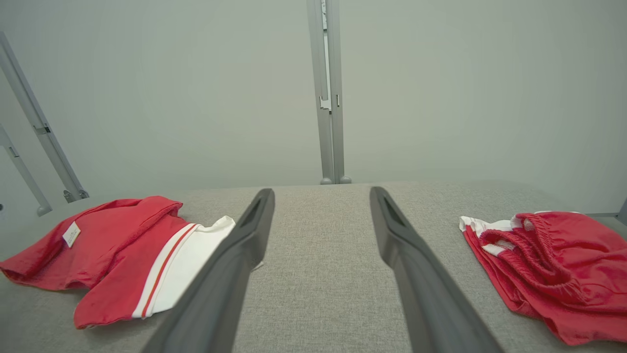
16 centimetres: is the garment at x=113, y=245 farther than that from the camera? Yes.
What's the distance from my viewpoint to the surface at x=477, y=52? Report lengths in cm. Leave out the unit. 62.0
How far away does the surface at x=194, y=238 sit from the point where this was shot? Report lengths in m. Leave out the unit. 0.338
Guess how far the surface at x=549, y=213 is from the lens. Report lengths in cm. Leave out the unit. 28.6
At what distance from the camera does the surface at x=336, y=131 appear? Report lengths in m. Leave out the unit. 0.749
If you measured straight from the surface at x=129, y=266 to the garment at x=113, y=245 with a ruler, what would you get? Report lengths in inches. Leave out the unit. 1.5
